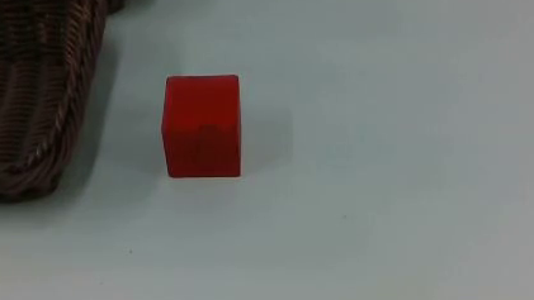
(1) need width of the red cube at (x=202, y=105)
Answer in a sentence.
Solution: The red cube at (x=202, y=105) has a width of 4.8 centimetres.
(2) Give me the range from the camera to the red cube at (x=202, y=105). Answer in a sentence.
Solution: In this image, the depth of the red cube at (x=202, y=105) is roughly 49.3 centimetres.
